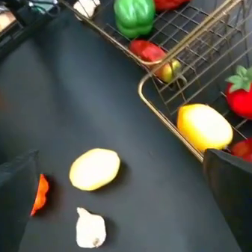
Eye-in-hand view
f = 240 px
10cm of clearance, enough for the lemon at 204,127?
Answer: Yes.
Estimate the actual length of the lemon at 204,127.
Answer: Approximately 7.6cm.
